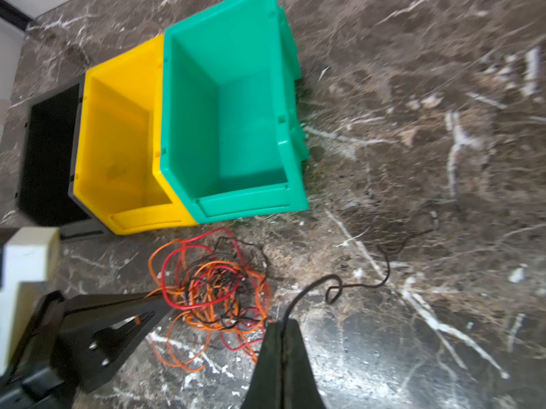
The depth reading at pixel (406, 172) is 20 cm.
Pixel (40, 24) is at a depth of 53 cm.
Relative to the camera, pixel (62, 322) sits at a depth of 19 cm.
